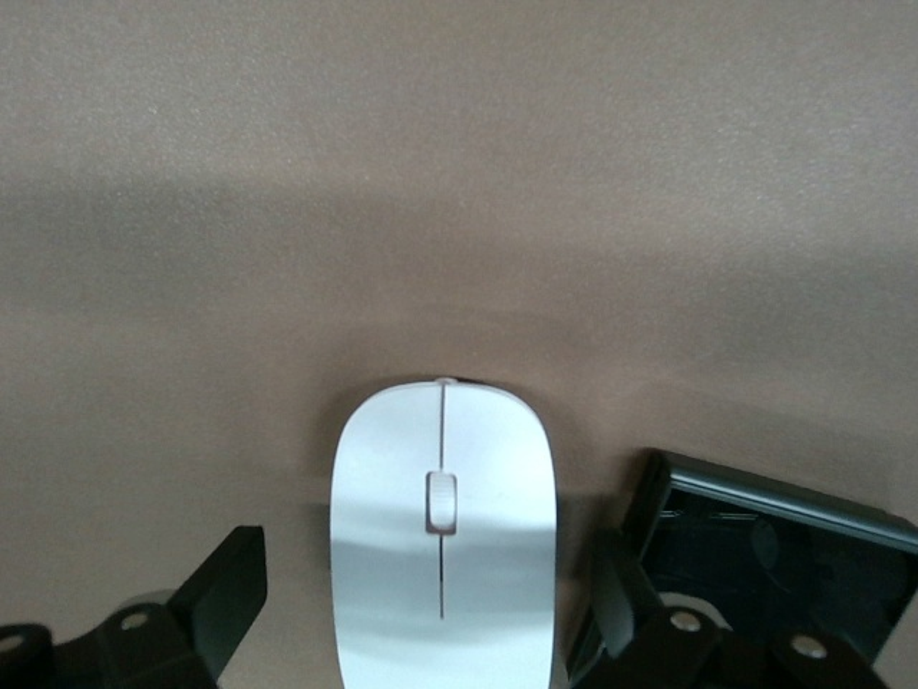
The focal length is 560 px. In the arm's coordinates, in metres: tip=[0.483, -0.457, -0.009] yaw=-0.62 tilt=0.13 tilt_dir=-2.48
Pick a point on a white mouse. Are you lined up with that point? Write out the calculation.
White mouse: pixel (442, 540)
Where the gripper would land: (428, 561)
Error right in the image: about 0.007 m
Error up in the image: about 0.023 m
Image right, in the arm's axes = (cos(yaw), sin(yaw)) = (cos(-0.62), sin(-0.62)) = (0.814, -0.581)
Image up, in the arm's axes = (-sin(yaw), cos(yaw)) = (0.581, 0.814)
Move = error right * image right + error up * image up = 0.007 * (0.814, -0.581) + 0.023 * (0.581, 0.814) = (0.019, 0.015) m
New position = tip + move = (0.483, -0.457) + (0.019, 0.015) = (0.502, -0.442) m
Length of the move = sqrt(0.019^2 + 0.015^2) = 0.024 m
Lined up (within 0.02 m)? 0.024 >= 0.02, so no
